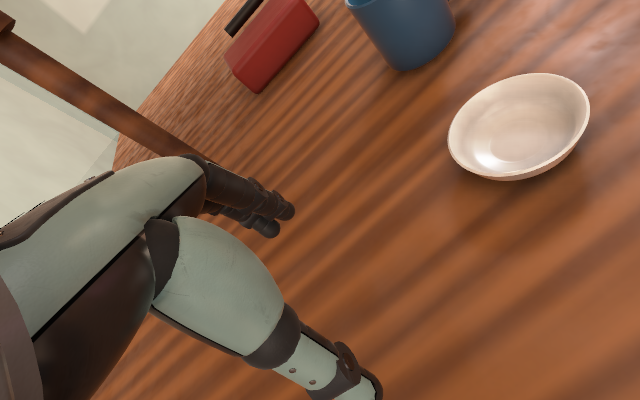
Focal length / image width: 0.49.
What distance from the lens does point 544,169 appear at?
0.630ft

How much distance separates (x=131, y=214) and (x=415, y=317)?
19.7 centimetres

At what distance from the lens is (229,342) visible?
0.080 metres

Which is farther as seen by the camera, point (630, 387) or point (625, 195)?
point (625, 195)

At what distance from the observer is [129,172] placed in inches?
3.34

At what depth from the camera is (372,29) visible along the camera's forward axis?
0.305 metres

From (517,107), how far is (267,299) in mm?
233

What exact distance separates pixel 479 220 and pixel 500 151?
5.1 cm

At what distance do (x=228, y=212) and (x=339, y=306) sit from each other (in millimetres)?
137

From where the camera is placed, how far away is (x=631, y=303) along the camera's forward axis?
0.516 feet

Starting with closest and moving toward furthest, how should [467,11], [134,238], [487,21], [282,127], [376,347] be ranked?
[134,238], [376,347], [487,21], [467,11], [282,127]

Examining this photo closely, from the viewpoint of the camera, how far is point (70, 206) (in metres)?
0.065

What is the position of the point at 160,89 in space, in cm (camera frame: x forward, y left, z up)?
(110.6, 54.2, 37.6)

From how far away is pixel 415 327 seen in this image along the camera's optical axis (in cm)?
21.6

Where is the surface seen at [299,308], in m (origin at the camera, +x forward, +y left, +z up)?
(0.285, 0.018, -0.095)

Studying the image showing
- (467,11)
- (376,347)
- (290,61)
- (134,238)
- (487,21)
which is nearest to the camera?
(134,238)

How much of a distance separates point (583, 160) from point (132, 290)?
243 mm

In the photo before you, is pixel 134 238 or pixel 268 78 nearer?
pixel 134 238

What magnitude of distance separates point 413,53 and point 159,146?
265 mm

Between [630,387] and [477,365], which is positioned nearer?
[630,387]

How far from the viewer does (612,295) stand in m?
0.163

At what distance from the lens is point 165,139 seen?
32.5 centimetres

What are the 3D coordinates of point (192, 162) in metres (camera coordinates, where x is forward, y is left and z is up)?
(0.108, 0.042, 0.012)
